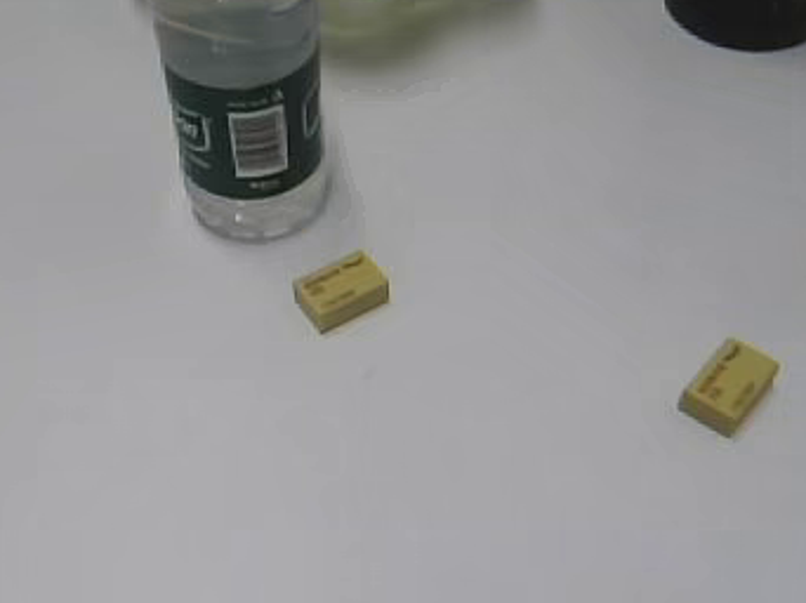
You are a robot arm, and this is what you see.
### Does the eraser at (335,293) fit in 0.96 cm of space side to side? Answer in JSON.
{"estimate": false}

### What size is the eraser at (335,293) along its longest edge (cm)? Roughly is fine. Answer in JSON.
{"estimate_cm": 3}

